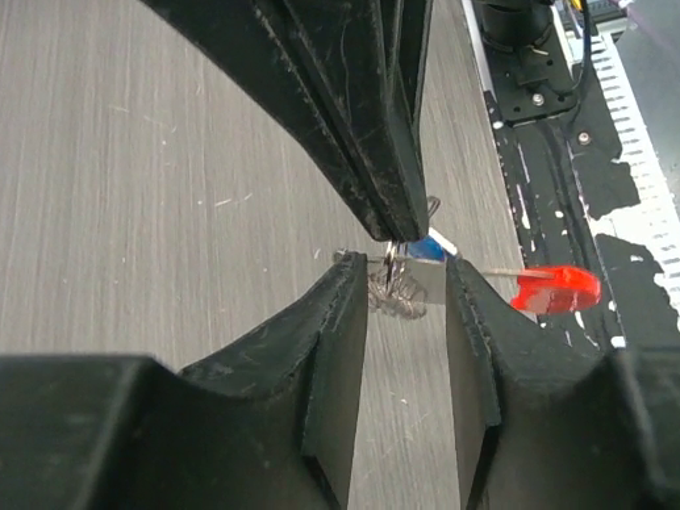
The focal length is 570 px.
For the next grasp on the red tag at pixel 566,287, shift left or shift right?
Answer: Right.
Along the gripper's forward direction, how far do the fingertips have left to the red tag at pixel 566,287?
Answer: 14 millimeters.
